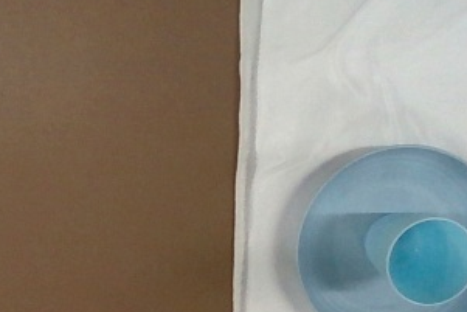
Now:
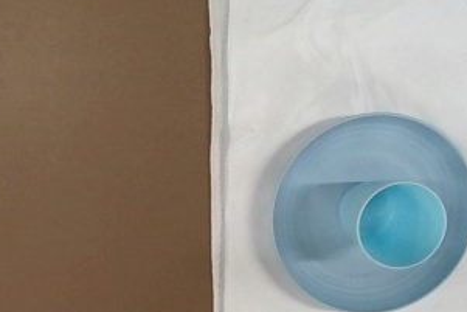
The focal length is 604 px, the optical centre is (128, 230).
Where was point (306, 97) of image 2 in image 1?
[335, 125]
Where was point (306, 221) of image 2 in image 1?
[331, 251]
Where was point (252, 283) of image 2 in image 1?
[273, 311]
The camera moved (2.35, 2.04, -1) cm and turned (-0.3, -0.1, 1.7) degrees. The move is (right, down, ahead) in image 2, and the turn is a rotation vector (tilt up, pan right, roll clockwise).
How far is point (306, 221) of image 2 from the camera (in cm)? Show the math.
In image 1: (331, 251)
Lens distortion: small
With the camera's turn undone = (331, 251) rotated by (0.3, 0.1, -1.7) degrees = (333, 242)
Disparity in x = 333 - 306 = 27 px
Pixels from centre = 333 - 128 = 205 px
Depth = (focal length * move right - pixels from centre * move ahead) / disparity = (604 * 2.35 - 205 * (-1)) / 27 = (1419.4 - (-205)) / 27 = 1624.4 / 27 = 60.2 cm
